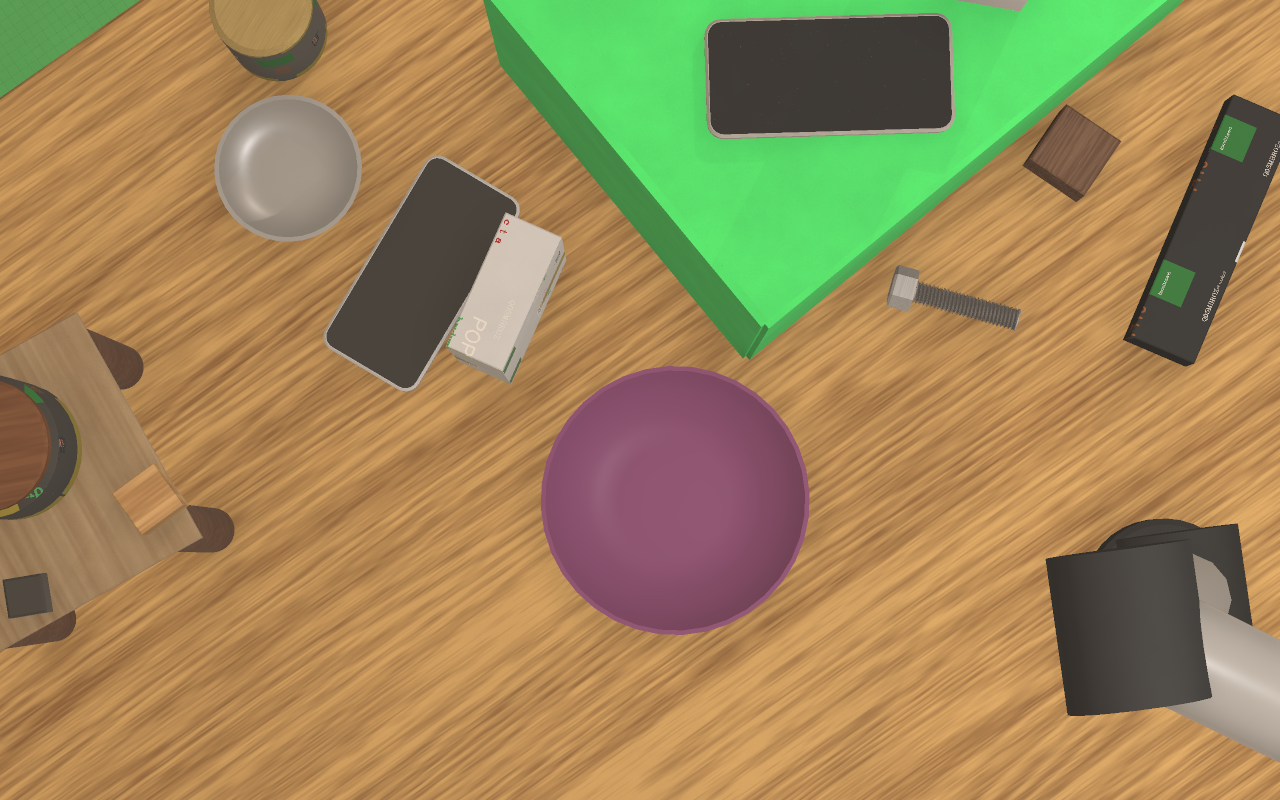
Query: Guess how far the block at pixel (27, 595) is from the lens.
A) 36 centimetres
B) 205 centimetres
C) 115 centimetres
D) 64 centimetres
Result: B
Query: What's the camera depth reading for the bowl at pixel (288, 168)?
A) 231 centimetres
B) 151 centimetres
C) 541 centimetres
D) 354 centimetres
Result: A
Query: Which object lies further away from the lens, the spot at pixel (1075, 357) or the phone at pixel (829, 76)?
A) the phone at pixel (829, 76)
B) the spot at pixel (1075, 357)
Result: B
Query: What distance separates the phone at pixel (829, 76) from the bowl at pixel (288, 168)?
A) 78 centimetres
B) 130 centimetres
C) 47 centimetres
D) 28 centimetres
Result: C
